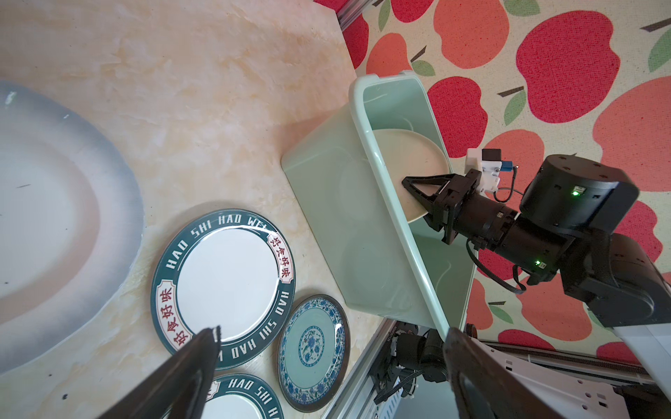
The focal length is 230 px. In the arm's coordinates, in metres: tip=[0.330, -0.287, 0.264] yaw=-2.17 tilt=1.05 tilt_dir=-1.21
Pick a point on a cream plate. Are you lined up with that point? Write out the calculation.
Cream plate: at (410, 160)
Spot straight below the gripper: (176, 307)
Error right in the picture ~ 0.257 m
Error up in the picture ~ 0.203 m
Picture right, in the arm's axes = (cos(yaw), sin(yaw)) = (cos(-2.17), sin(-2.17)) = (-0.564, -0.826)
Picture up, in the arm's axes = (-sin(yaw), cos(yaw)) = (0.826, -0.564)
Move = error right * picture right + error up * picture up = 0.257 * (-0.564, -0.826) + 0.203 * (0.826, -0.564) = (0.023, -0.327) m
Target = tip + move = (0.330, -0.287) + (0.023, -0.327) = (0.353, -0.614) m
Distance to move = sqrt(0.023**2 + (-0.327)**2) = 0.328 m
Lined up (within 0.02 m)? 0.328 >= 0.02, so no
